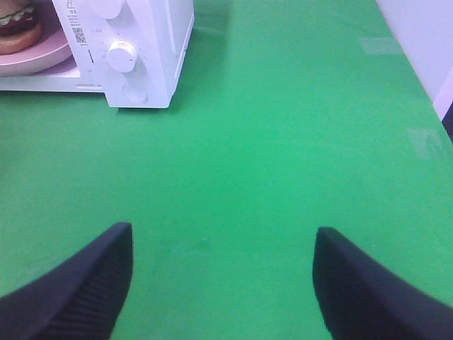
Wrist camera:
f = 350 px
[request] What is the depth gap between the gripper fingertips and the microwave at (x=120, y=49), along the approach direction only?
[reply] 359 mm or so.
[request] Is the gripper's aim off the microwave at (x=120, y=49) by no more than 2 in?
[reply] No.
